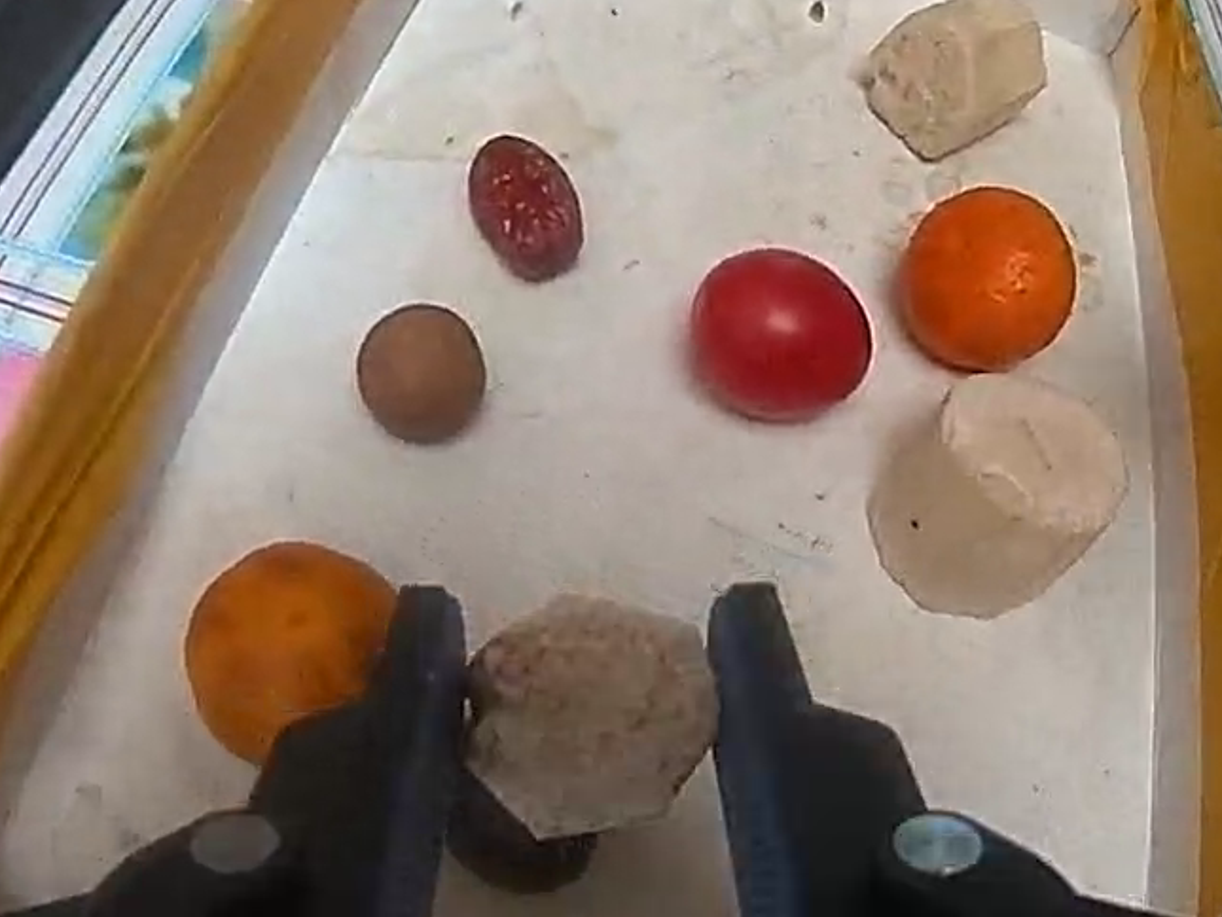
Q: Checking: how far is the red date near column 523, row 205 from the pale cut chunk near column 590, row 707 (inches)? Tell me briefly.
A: 5 inches or so.
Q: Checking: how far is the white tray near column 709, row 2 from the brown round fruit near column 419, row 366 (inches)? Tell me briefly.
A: 6 inches or so.
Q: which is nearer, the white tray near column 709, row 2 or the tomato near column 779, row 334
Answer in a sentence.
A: That's the tomato.
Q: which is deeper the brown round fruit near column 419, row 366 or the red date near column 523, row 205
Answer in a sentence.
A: The red date is the farther one.
